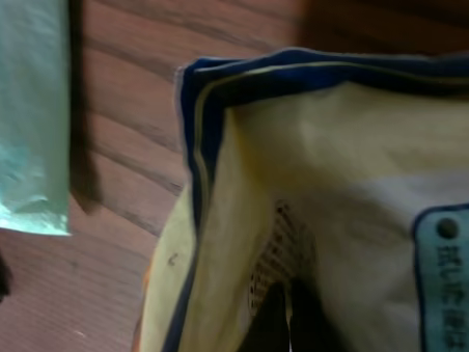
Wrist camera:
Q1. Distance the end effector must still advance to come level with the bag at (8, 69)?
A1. 8 millimetres

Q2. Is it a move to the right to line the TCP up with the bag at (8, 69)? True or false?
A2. false

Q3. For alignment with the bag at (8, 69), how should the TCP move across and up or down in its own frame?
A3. left by 62 millimetres and up by 64 millimetres

